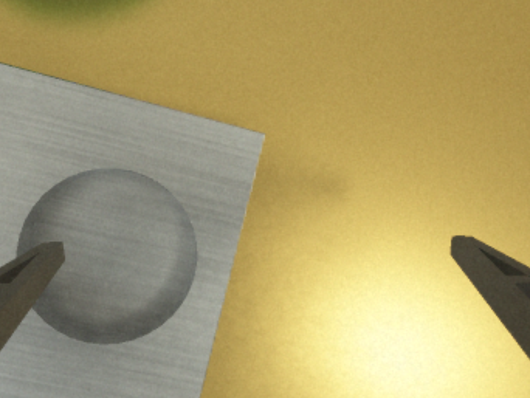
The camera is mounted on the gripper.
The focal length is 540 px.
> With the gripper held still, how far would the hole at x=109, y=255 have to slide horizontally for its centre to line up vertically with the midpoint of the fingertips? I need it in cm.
4
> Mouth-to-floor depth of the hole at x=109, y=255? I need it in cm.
1
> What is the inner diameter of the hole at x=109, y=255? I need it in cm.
5
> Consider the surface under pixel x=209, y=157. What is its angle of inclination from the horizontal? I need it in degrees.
0
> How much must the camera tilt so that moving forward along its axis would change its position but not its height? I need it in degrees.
81
